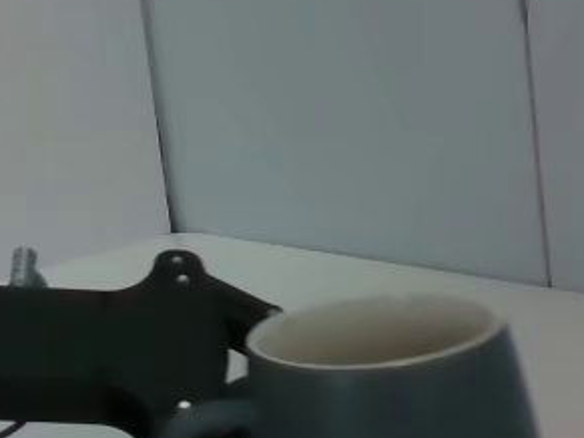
In this photo, of the surface at (458,226) and the surface at (103,432), the more distant one is the surface at (458,226).
The surface at (237,322) and the surface at (259,121) are 46.8 cm apart.
The surface at (332,147) and the surface at (416,236) are 9.2 cm apart.
Seen from the camera, the surface at (259,121) lies at a depth of 89.2 cm.
The surface at (416,236) sits 78.7 cm from the camera.
